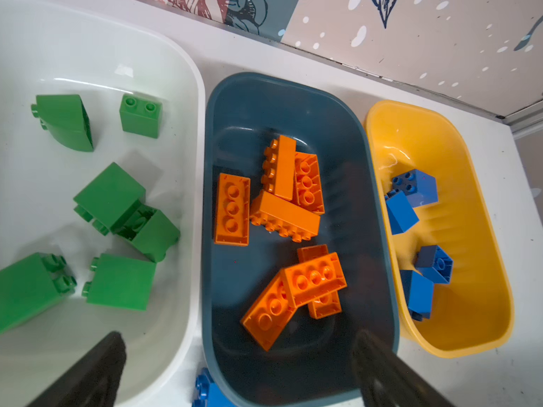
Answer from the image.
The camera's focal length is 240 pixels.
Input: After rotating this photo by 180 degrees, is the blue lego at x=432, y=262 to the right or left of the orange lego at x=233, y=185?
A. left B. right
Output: A.
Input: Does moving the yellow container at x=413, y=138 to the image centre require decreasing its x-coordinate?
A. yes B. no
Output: A.
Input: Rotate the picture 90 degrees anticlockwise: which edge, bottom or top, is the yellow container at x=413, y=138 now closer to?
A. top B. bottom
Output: A.
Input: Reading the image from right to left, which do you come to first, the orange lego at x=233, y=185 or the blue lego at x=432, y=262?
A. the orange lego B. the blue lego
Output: B.
